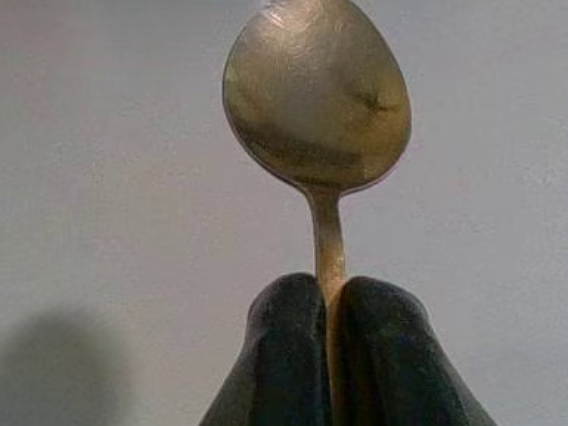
| farther-by the surface at (300, 126) vs the surface at (441, 400) | 6.4 centimetres |
| the brass-coloured spoon @ (316, 90) depth from viewpoint | 13.1 centimetres |
| distance from camera to the surface at (292, 367) | 7.0 centimetres |
